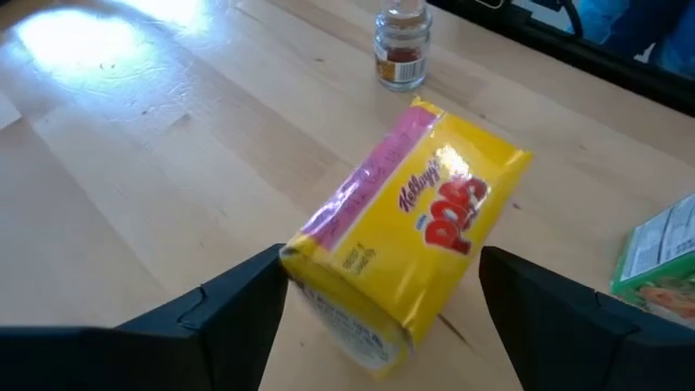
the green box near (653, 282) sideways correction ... Right 13.7 centimeters.
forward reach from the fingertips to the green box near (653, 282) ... 4.9 centimeters.
